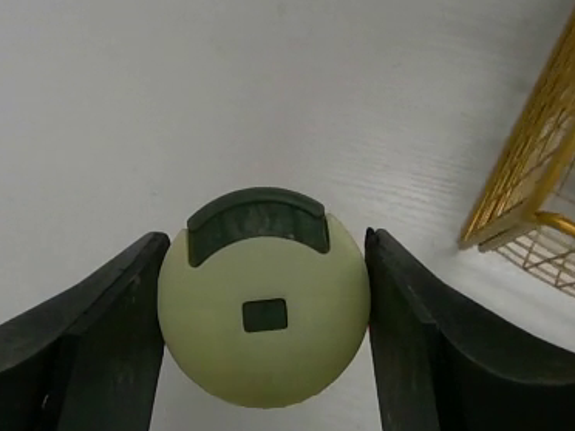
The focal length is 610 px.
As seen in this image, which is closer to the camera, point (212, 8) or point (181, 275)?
point (181, 275)

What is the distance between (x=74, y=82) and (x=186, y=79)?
58mm

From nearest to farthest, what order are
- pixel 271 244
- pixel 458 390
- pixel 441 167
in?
pixel 458 390 < pixel 271 244 < pixel 441 167

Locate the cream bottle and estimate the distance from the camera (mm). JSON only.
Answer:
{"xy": [261, 323], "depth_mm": 126}

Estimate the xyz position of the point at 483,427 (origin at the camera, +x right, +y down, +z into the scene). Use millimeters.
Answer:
(20, 21, 63)

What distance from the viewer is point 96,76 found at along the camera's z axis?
12.05 inches

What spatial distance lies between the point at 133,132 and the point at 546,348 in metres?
0.252

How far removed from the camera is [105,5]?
1.025ft

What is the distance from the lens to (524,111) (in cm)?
28.0

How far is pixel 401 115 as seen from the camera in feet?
0.951

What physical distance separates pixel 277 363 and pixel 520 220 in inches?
3.14

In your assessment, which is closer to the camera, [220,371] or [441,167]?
[220,371]

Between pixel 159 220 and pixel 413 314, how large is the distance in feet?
0.694

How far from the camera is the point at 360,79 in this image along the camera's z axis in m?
0.294

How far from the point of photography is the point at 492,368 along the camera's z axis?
6.9 centimetres

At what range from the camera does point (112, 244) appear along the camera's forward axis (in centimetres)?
29.2

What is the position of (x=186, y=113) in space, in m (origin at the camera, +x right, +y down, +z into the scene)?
(-0.050, -0.051, 0.299)

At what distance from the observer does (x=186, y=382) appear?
0.279 metres
